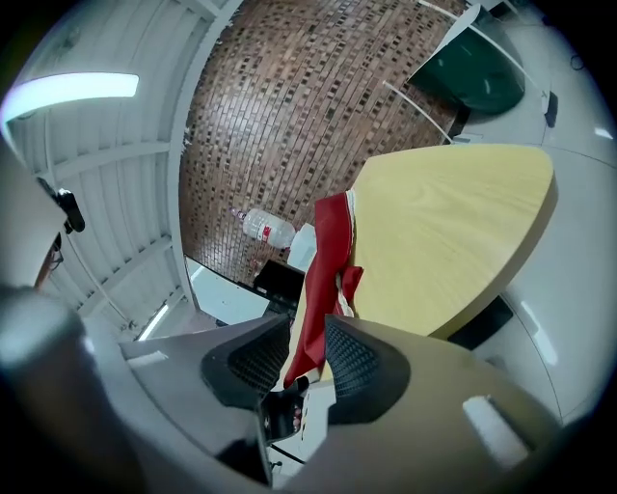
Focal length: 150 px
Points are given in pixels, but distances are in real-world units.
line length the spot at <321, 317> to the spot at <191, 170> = 1.96 m
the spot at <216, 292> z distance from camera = 1.33 m
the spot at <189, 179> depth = 1.36 m
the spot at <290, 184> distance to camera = 1.27 m
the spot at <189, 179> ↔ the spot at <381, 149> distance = 2.01 m
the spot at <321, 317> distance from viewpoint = 0.21 m
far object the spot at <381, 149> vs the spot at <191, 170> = The spot at <191, 170>
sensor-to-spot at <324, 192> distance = 1.26 m
